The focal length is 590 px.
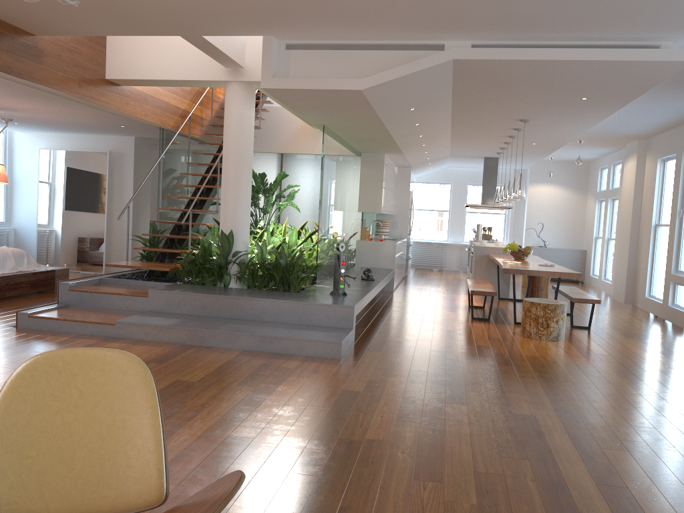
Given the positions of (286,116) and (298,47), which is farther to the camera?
(286,116)

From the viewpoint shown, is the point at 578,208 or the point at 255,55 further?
the point at 578,208

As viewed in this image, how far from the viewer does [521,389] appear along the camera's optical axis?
174 inches

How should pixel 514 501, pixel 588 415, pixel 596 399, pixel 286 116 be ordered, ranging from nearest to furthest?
pixel 514 501, pixel 588 415, pixel 596 399, pixel 286 116

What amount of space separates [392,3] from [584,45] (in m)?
1.74

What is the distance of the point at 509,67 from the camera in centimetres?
497

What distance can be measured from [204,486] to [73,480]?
921 millimetres

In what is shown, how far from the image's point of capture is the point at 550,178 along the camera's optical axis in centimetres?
1364

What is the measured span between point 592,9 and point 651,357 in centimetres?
345

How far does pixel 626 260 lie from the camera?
984 centimetres

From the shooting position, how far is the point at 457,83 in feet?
18.5

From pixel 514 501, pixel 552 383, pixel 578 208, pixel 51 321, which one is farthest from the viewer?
pixel 578 208

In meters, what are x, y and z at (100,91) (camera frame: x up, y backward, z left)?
(1.80, -6.46, 2.63)

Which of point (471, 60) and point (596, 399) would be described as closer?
point (596, 399)

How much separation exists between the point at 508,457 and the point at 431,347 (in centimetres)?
261

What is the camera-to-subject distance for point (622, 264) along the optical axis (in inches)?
395

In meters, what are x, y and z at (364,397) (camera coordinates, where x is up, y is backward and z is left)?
(-0.95, -4.01, -0.15)

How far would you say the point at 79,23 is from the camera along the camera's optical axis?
500cm

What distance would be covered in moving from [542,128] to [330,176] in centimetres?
297

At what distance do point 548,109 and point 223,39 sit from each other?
3613mm

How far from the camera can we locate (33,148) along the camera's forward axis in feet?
33.9

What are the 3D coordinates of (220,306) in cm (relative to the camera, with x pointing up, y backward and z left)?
(-49, -581, 120)

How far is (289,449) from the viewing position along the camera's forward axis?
305 cm
